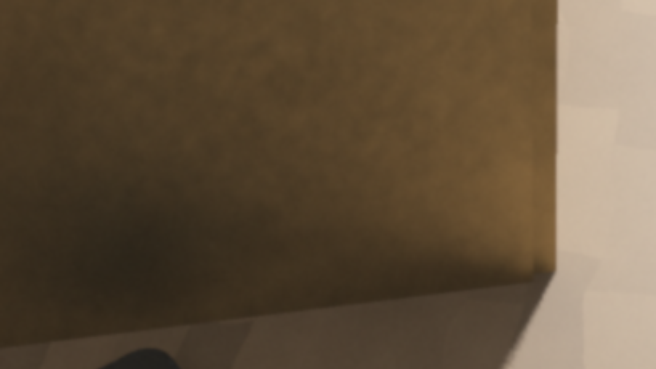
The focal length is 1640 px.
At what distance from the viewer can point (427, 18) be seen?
0.461m

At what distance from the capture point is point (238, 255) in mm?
521

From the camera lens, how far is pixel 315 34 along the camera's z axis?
46.1 cm

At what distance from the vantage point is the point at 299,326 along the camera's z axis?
0.537 metres

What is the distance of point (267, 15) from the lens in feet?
1.493

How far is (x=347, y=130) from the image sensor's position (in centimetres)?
48.8

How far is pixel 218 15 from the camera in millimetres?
454

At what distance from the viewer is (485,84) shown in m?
0.480
